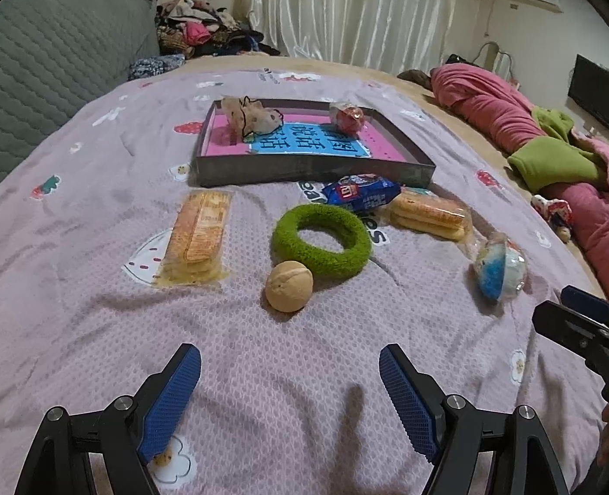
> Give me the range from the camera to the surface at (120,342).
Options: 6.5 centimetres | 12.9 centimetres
12.9 centimetres
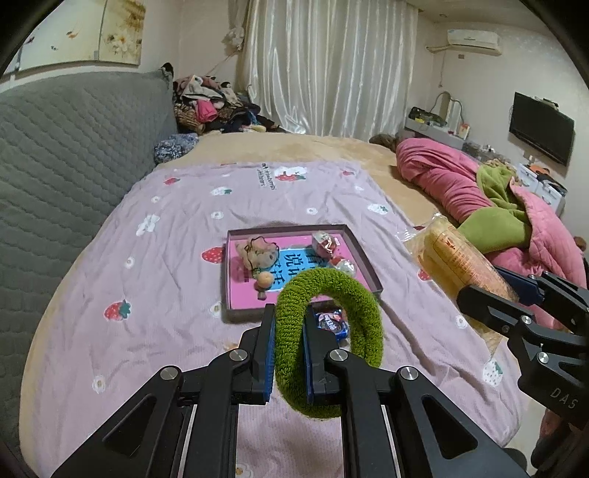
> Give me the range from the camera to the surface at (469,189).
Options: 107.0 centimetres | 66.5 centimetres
66.5 centimetres
